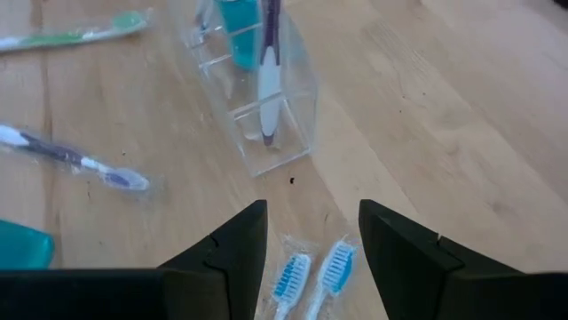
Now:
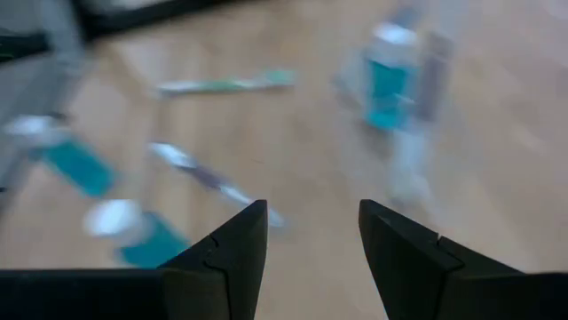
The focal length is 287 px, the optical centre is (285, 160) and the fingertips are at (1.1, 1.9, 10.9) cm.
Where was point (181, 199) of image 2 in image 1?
[27, 184]
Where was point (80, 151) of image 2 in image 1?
out of view
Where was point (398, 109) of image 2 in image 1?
[254, 47]
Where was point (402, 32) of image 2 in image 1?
out of view
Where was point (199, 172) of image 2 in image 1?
[46, 147]
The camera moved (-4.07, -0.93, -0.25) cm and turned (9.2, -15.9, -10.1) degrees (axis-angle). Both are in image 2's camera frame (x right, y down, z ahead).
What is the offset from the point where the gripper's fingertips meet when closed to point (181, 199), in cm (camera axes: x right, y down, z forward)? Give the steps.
Match in image 1: (27, 184)
Lens distortion: small
With the camera's turn undone = (27, 184) rotated by (-9.2, 15.9, 10.1) degrees = (138, 191)
Shift in x = 138 - 181 = -43 px
Pixels from centre = 138 - 285 = -147 px
Depth = (focal length * move right - pixels from centre * move ahead) / shift = (287 * (-4.07) - (-147) * (-0.25)) / (-43) = (-1168.09 - 36.75) / (-43) = -1204.84 / (-43) = 28.0 cm
Right of the camera = (x - centre x) * depth / focal length = (181 - 285) * 28.0 / 287 = -10.1 cm
Down from the camera = (y - centre y) * depth / focal length = (199 - 160) * 28.0 / 287 = 3.8 cm
Offset = (right, down, depth) - fingertips = (-10.1, 3.8, 28.0) - (1.1, 1.9, 10.9) = (-11.2, 1.9, 17.1) cm
Between the fingers? no
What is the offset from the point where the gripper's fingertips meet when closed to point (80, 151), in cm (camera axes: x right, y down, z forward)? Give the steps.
Match in image 1: out of view, so can't triangulate
Depth: about 26.9 cm
Right of the camera: about -19.5 cm
Down from the camera: about -0.9 cm
Offset = (right, down, depth) - fingertips = (-19.5, -0.9, 26.9) - (1.1, 1.9, 10.9) = (-20.6, -2.8, 16.0) cm
Between the fingers? no
